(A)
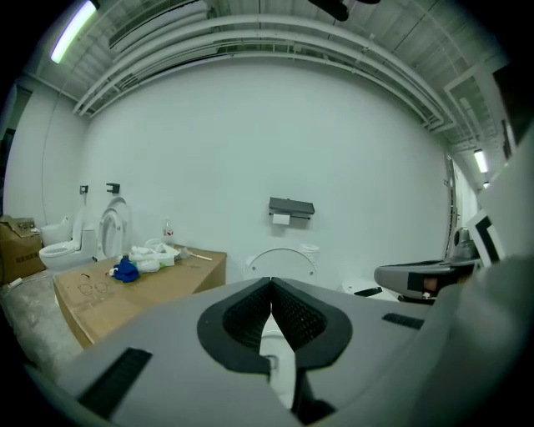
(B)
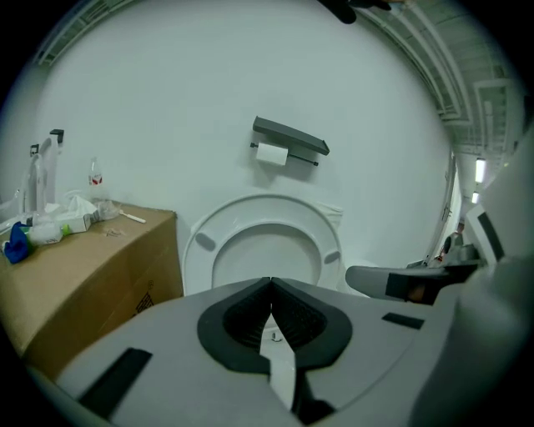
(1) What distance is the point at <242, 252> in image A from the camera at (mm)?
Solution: 856 mm
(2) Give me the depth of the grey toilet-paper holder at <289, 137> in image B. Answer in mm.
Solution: 378 mm
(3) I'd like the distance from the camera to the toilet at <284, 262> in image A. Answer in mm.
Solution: 563 mm
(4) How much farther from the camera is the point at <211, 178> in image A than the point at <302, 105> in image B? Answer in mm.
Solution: 406 mm
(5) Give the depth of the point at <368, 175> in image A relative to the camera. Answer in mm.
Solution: 831 mm
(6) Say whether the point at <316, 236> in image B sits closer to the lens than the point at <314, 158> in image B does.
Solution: yep
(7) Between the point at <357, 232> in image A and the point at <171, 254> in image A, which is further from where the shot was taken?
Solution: the point at <357, 232> in image A
